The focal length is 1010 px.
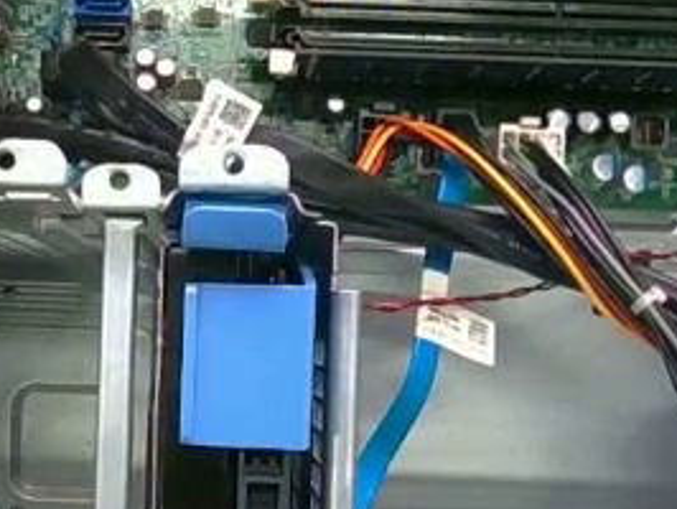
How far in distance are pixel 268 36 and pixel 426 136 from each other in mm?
60

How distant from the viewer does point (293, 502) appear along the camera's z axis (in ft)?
0.549

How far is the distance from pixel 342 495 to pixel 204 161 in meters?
0.061

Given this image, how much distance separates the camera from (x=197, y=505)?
16.2 cm

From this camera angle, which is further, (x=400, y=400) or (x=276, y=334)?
(x=400, y=400)

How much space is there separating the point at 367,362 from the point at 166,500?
0.545 ft

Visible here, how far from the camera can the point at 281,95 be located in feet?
1.005

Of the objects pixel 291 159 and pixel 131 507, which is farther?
pixel 291 159

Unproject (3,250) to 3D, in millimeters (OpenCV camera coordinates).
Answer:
(-94, -1, 277)

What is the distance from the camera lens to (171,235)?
0.554 ft

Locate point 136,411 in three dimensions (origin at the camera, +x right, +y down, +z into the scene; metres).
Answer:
(-0.034, 0.026, 0.164)

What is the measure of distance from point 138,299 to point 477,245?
0.373 ft

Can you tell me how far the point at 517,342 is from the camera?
0.331 metres

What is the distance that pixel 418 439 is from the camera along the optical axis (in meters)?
0.325

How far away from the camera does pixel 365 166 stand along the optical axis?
27.0 cm

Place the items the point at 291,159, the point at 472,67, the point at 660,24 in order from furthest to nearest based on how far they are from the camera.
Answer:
the point at 660,24 → the point at 472,67 → the point at 291,159

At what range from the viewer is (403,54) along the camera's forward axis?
0.937 feet

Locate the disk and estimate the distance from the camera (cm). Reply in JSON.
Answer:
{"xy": [245, 357], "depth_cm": 16.0}
